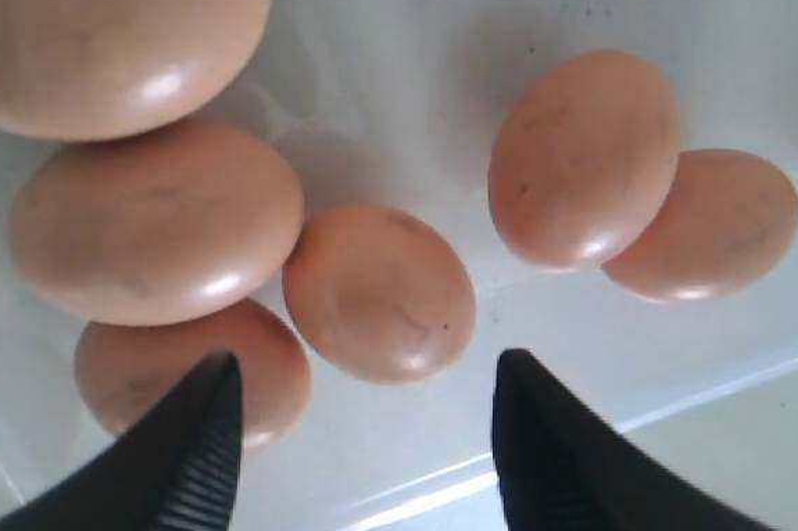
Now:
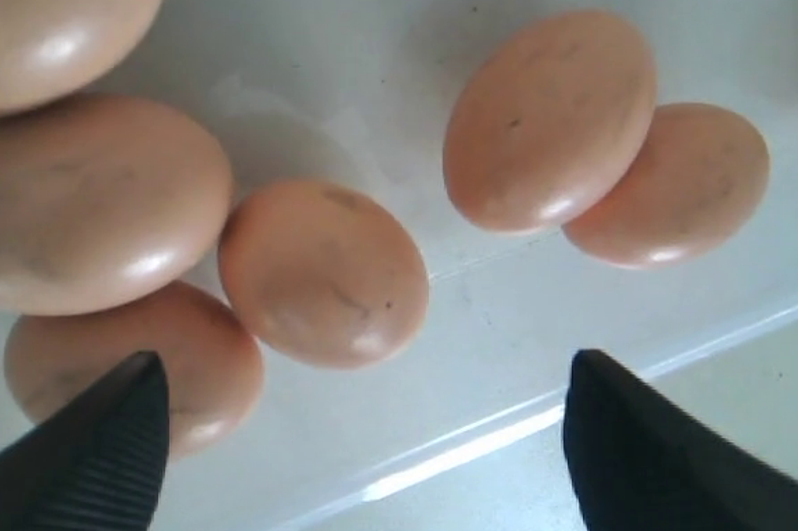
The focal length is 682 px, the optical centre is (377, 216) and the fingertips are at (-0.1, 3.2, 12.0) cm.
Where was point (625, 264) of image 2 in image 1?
[656, 299]
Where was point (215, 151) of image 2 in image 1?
[291, 179]
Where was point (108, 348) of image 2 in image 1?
[178, 358]
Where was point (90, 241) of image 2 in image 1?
[181, 261]
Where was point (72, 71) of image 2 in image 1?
[179, 104]
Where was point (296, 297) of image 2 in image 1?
[358, 316]
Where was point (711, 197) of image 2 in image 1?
[744, 242]
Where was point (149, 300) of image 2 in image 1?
[221, 314]
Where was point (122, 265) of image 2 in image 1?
[205, 283]
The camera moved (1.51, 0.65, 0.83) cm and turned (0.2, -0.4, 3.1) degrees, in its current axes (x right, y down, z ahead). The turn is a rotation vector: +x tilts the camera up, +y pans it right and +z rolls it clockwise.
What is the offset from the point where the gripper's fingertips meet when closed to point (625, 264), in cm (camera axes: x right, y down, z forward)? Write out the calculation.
Same point in image 1: (656, 299)
Lens distortion: small
With the camera's turn undone = (656, 299) rotated by (-0.2, 0.4, -3.1) degrees = (666, 286)
Shift in x = 666 − 625 = 41 px
Pixels from centre = 666 − 377 = 289 px
Depth = (focal length × move right − pixels from centre × move ahead) ÷ shift = (682 × 1.51 − 289 × 0.83) ÷ 41 = (1029.82 − 239.87) ÷ 41 = 789.95 ÷ 41 = 19.3 cm
Right of the camera = (x − centre x) × depth ÷ focal length = (625 − 377) × 19.3 ÷ 682 = 7.0 cm
Down from the camera = (y − centre y) × depth ÷ focal length = (264 − 216) × 19.3 ÷ 682 = 1.4 cm
Offset = (right, down, depth) − fingertips = (7.0, 1.4, 19.3) − (-0.1, 3.2, 12.0) = (7.1, -1.8, 7.3) cm
Is that point where the fingertips would close? no
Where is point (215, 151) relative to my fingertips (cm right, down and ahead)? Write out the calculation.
Same point in image 1: (291, 179)
Lens distortion: small
With the camera's turn undone = (291, 179) rotated by (-0.2, 0.4, -3.1) degrees = (294, 186)
Shift in x = 294 − 215 = 79 px
Pixels from centre = 294 − 377 = -83 px
Depth = (focal length × move right − pixels from centre × move ahead) ÷ shift = (682 × 1.51 − (-83) × 0.83) ÷ 79 = (1029.82 − (-68.89)) ÷ 79 = 1098.71 ÷ 79 = 13.9 cm
Right of the camera = (x − centre x) × depth ÷ focal length = (215 − 377) × 13.9 ÷ 682 = -3.3 cm
Down from the camera = (y − centre y) × depth ÷ focal length = (151 − 216) × 13.9 ÷ 682 = -1.3 cm
Offset = (right, down, depth) − fingertips = (-3.3, -1.3, 13.9) − (-0.1, 3.2, 12.0) = (-3.2, -4.5, 1.9) cm
Is that point where the fingertips would close? no
